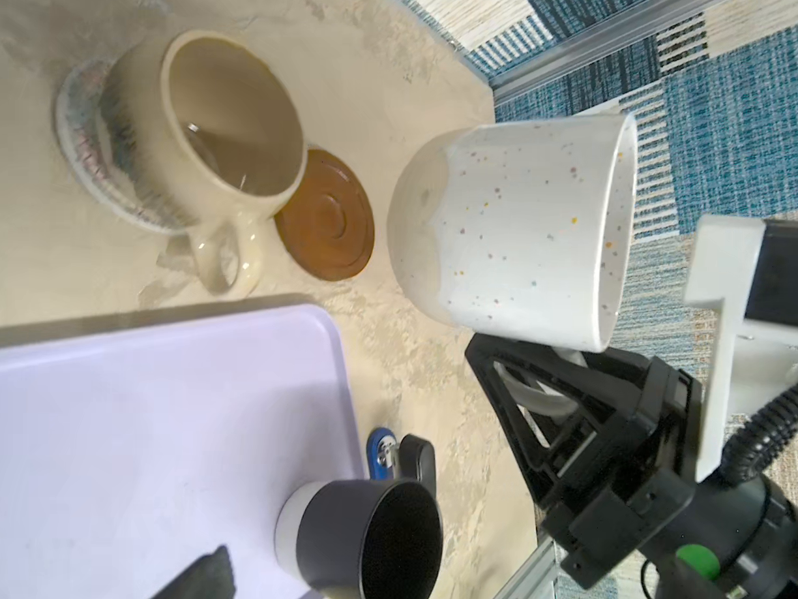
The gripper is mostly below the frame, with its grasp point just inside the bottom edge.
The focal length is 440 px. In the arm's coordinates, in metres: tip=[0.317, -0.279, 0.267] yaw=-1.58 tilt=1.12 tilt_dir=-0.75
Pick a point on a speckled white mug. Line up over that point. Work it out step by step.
Speckled white mug: pixel (512, 196)
Where the gripper would land: (58, 511)
Gap right in the picture ≈ 0.046 m
Gap up in the picture ≈ 0.109 m
Picture right, in the arm's axes = (cos(yaw), sin(yaw)) = (cos(-1.58), sin(-1.58)) = (-0.009, -1.000)
Picture up, in the arm's axes = (-sin(yaw), cos(yaw)) = (1.000, -0.009)
Move = gap right · picture right + gap up · picture up = 0.046 · (-0.009, -1.000) + 0.109 · (1.000, -0.009) = (0.109, -0.047) m
Target = tip + move = (0.317, -0.279) + (0.109, -0.047) = (0.426, -0.326) m
Distance to move = √(0.109² + (-0.047)²) = 0.119 m
Lined up before moving (within 0.02 m)? 0.119 ≥ 0.02, so no
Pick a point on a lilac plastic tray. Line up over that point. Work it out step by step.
Lilac plastic tray: pixel (47, 471)
Where the gripper would land: (58, 511)
Gap right in the picture ≈ -0.008 m
Gap up in the picture ≈ 0.019 m
Picture right, in the arm's axes = (cos(yaw), sin(yaw)) = (cos(-1.58), sin(-1.58)) = (-0.009, -1.000)
Picture up, in the arm's axes = (-sin(yaw), cos(yaw)) = (1.000, -0.009)
Move = gap right · picture right + gap up · picture up = -0.008 · (-0.009, -1.000) + 0.019 · (1.000, -0.009) = (0.019, 0.008) m
Target = tip + move = (0.317, -0.279) + (0.019, 0.008) = (0.336, -0.271) m
Distance to move = √(0.019² + 0.008²) = 0.021 m
Lined up before moving (within 0.02 m)? 0.021 ≥ 0.02, so no
